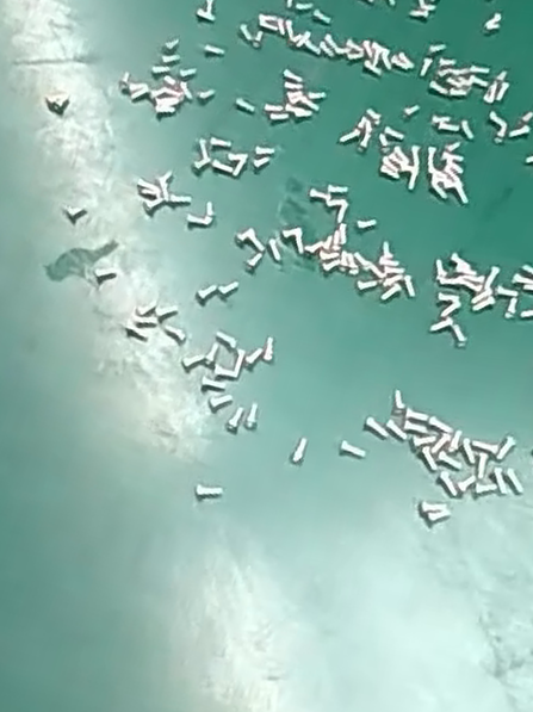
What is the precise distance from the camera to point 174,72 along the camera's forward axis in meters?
0.208

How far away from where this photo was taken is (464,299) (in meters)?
0.181

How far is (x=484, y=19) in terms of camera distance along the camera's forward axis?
8.52 inches

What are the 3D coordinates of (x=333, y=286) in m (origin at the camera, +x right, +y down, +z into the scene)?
(0.013, -0.014, 0.184)

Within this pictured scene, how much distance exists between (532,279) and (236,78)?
0.080 m

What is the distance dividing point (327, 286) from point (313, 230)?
0.013 m

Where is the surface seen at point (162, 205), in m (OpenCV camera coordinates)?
(-0.022, -0.031, 0.193)

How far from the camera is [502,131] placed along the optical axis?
0.201 meters

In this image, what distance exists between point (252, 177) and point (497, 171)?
0.171ft

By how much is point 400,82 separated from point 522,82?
27 millimetres

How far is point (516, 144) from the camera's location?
0.201 m

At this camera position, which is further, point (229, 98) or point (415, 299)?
point (229, 98)

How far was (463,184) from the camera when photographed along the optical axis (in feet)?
0.642

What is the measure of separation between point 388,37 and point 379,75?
10 millimetres

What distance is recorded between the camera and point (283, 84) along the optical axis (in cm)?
20.6

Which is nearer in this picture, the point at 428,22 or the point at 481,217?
the point at 481,217

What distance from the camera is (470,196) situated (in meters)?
0.195

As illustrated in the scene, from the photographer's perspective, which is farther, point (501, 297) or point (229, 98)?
point (229, 98)

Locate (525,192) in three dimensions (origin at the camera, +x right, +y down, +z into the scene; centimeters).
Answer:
(5.4, -3.4, 19.5)

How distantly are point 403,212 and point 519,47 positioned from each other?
57mm

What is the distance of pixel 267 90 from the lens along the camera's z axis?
20.4 cm
